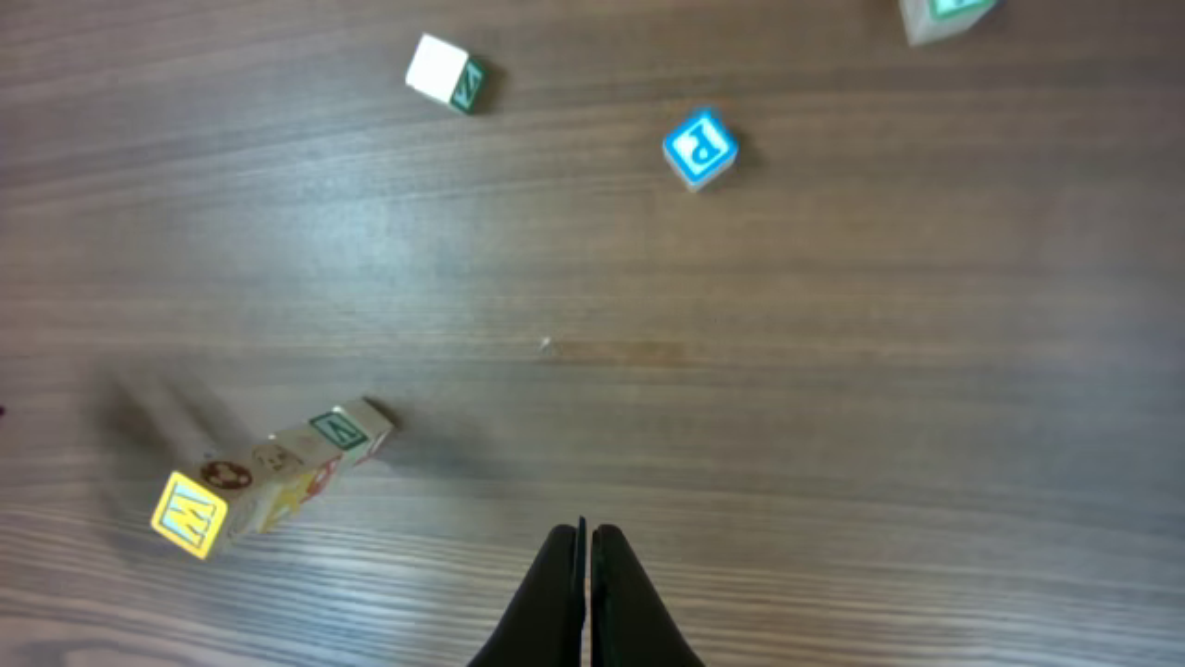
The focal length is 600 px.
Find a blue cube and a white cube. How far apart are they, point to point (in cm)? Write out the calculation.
Blue cube: pixel (700, 145), depth: about 32.2 cm
White cube: pixel (447, 75), depth: about 34.2 cm
Gap across the image: about 14.9 cm
Depth gap = 34.2 - 32.2 = 2.0 cm
Straight-line distance = sqrt(gap across the image^2 + depth gap^2) = sqrt(14.9^2 + 2.0^2) = 15.0 cm
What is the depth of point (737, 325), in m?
0.355
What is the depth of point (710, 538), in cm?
36.8
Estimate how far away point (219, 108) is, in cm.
40.2
